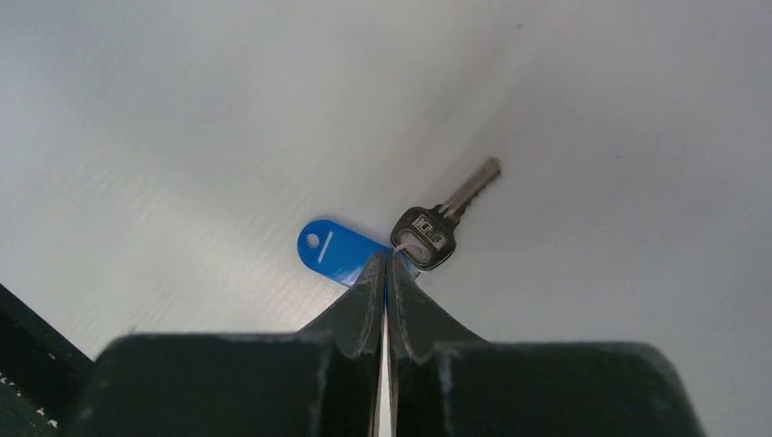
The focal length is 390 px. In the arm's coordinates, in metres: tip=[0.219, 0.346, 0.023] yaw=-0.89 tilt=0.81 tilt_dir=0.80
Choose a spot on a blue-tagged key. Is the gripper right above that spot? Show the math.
Blue-tagged key: at (336, 250)
Spot straight below the gripper: (389, 255)
Error right in the picture ≈ -0.022 m
Error up in the picture ≈ 0.001 m
Picture right, in the arm's axes = (cos(yaw), sin(yaw)) = (cos(-0.89), sin(-0.89)) = (0.629, -0.777)
Picture up, in the arm's axes = (-sin(yaw), cos(yaw)) = (0.777, 0.629)
Move = error right * picture right + error up * picture up = -0.022 * (0.629, -0.777) + 0.001 * (0.777, 0.629) = (-0.013, 0.018) m
Goal = tip + move = (0.219, 0.346) + (-0.013, 0.018) = (0.206, 0.364) m
Distance to move = sqrt((-0.013)^2 + 0.018^2) = 0.022 m
Lined up (within 0.02 m)? 0.022 >= 0.02, so no
